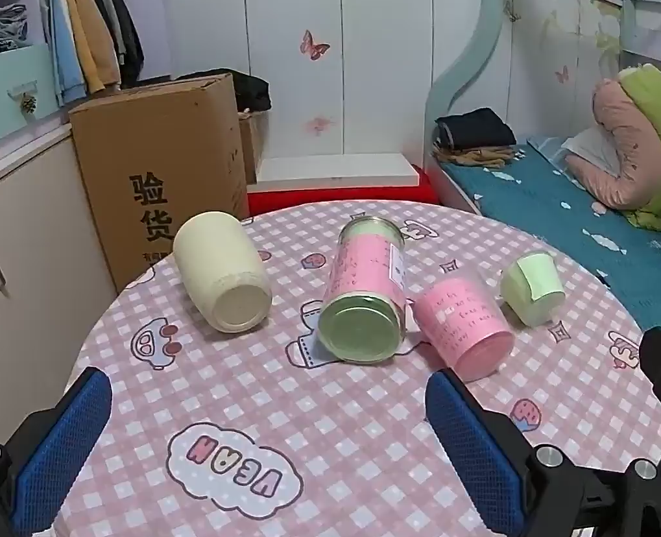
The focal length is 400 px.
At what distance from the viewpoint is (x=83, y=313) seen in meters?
1.026

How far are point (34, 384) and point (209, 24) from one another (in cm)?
147.4

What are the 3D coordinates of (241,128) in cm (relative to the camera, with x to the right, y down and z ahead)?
(-30.3, -49.7, 132.4)

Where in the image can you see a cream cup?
(222, 280)

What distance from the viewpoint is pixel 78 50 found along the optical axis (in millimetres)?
919

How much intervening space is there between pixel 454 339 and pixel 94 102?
114.5cm

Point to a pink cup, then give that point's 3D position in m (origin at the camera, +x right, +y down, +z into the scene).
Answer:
(462,326), at (0.098, 0.042, 0.280)

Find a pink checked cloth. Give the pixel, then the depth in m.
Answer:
(268, 426), 0.266 m

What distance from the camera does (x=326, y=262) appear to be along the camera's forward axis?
44.7cm

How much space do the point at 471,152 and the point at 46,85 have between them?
1.539 m

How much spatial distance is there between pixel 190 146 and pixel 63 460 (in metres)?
1.030

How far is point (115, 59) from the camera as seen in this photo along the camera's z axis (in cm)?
109.1

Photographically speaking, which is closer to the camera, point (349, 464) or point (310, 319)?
point (349, 464)

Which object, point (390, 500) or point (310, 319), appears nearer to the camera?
point (390, 500)

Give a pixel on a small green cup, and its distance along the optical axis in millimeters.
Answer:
(532, 289), 321 millimeters

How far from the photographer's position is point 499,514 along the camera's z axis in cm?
6.7

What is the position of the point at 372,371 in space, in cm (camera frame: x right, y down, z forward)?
(3.5, 8.2, 31.1)

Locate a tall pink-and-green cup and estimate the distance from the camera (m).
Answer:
(366,292), 0.289 m

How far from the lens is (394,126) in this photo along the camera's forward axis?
66.77 inches

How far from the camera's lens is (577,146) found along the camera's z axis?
1386mm

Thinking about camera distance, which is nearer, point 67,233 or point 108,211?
point 67,233

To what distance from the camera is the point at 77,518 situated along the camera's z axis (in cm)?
18.3

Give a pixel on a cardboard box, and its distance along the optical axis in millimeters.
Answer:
(164,161), 994 millimeters
